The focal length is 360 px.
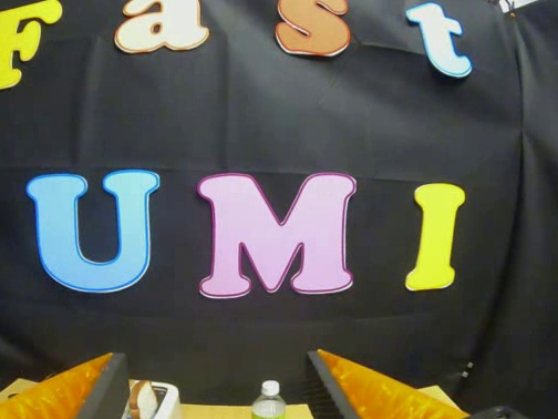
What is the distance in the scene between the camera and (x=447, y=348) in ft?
2.934

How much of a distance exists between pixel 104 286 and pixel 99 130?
1.427ft

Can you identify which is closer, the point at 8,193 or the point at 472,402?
the point at 8,193

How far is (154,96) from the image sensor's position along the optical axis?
0.772 m

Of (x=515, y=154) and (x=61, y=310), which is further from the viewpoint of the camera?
(x=515, y=154)

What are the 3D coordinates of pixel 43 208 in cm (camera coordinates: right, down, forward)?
(-57.5, -0.4, 76.1)

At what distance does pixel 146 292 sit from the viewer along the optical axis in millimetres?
795

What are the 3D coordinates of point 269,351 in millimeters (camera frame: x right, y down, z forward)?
(-13, 400, 833)

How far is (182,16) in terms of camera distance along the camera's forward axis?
75.6 centimetres

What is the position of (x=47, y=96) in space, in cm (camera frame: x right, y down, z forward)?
(-57.1, -33.5, 73.9)

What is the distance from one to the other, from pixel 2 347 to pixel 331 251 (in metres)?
0.987

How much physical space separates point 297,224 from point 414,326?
453mm

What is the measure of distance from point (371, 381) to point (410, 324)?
0.866m

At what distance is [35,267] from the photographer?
76.7cm

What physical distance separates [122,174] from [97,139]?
11.9 cm

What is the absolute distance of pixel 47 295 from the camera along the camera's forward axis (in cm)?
77.3

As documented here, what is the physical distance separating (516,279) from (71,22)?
148.1 cm

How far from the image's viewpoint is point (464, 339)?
2.956 feet

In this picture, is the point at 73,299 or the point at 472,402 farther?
the point at 472,402

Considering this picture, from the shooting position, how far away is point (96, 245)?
78.0cm

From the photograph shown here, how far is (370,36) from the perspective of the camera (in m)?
0.816
